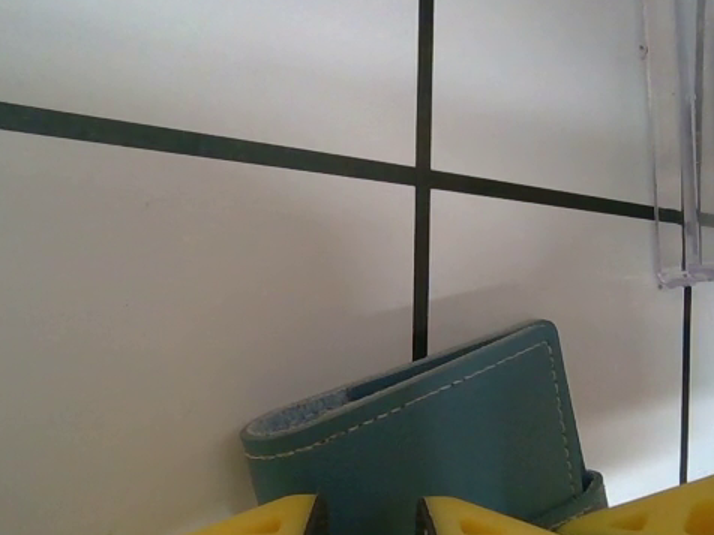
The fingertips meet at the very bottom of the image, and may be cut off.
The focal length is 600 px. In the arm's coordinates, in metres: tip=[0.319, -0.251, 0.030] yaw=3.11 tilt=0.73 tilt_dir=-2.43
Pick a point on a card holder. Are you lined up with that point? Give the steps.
Card holder: at (441, 424)
Spot straight below the gripper: (352, 513)
Error right in the image ≈ 0.020 m
Error up in the image ≈ 0.014 m
Image right, in the arm's axes = (cos(yaw), sin(yaw)) = (cos(3.11), sin(3.11)) = (-1.000, 0.032)
Image up, in the arm's axes = (-sin(yaw), cos(yaw)) = (-0.032, -1.000)
Move = error right × image right + error up × image up = 0.020 × (-1.000, 0.032) + 0.014 × (-0.032, -1.000) = (-0.020, -0.013) m
Target = tip + move = (0.319, -0.251) + (-0.020, -0.013) = (0.299, -0.264) m
Length of the move = √((-0.020)² + (-0.013)²) = 0.024 m
Lined up (within 0.02 m)? 0.024 ≥ 0.02, so no
